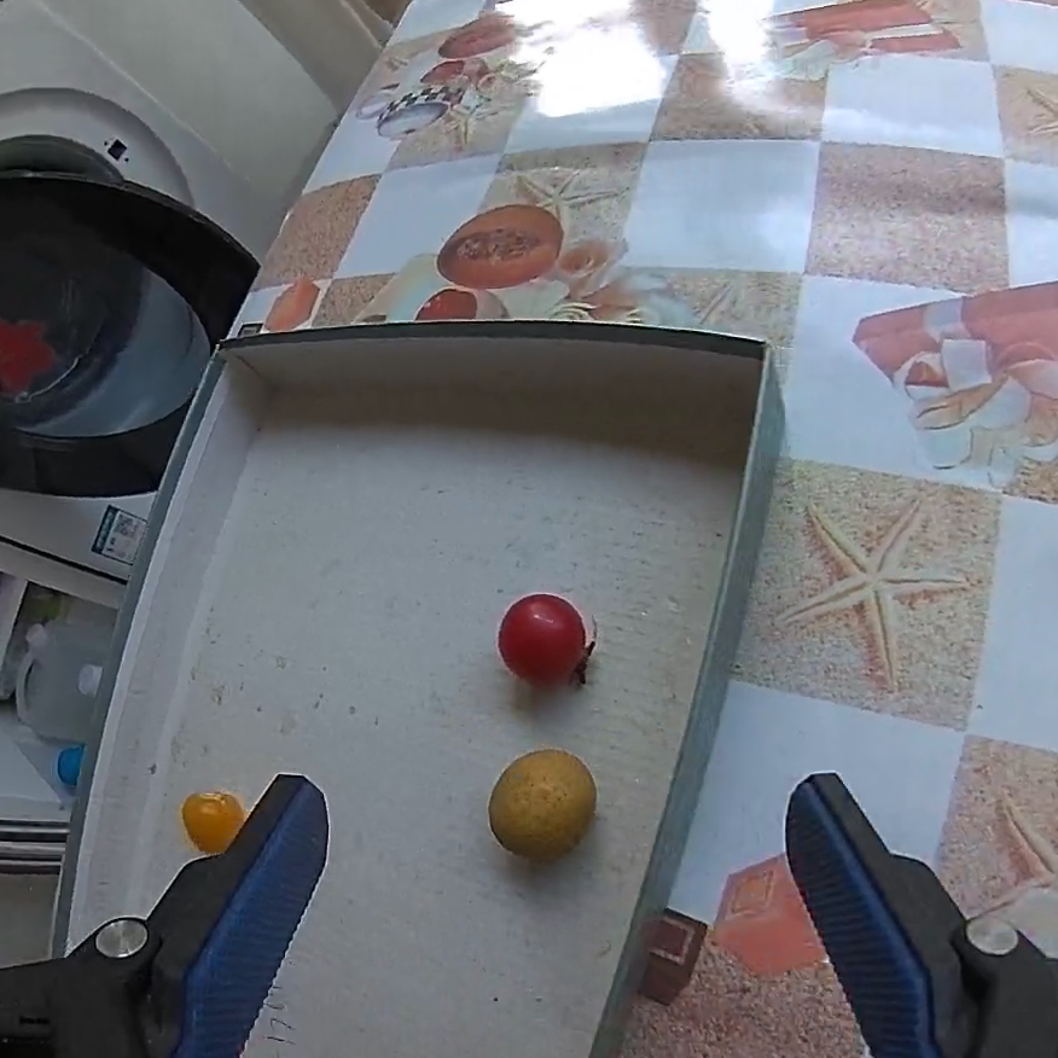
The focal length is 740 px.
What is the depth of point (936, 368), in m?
0.184
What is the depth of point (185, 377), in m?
0.685
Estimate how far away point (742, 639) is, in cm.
18.9
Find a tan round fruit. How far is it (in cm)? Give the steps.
Location: (542, 796)
Edges: (518, 854), (569, 752)
Span in pixels = √((569 - 518)² + (854 - 752)²) = 114 px
Real span ≈ 2.8 cm
Distance from the camera = focal length · real span / span in pixels = 740 · 2.8 / 114 = 18.2 cm
